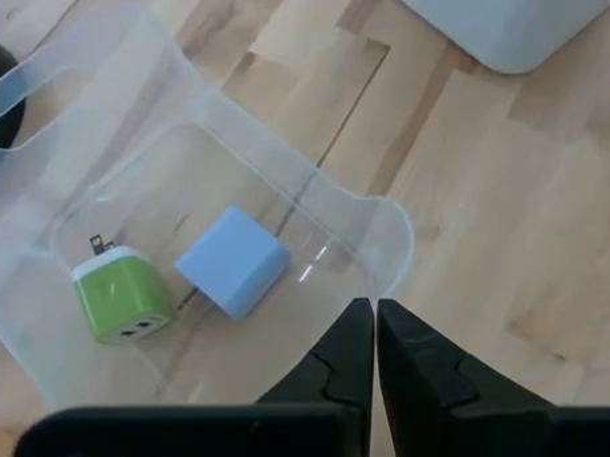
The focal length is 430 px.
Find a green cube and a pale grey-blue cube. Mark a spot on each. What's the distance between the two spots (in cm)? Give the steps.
Green cube: pixel (120, 294), depth ~ 20.3 cm
Pale grey-blue cube: pixel (234, 260), depth ~ 21.2 cm
Difference in the image plane ~ 5.5 cm
Depth difference = 21.2 - 20.3 = 0.9 cm
Distance = sqrt(difference in the image plane**2 + depth difference**2) = sqrt(5.5**2 + 0.9**2) = 5.6 cm
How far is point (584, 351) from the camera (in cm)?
21.7
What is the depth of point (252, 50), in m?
0.292
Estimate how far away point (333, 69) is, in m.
0.283
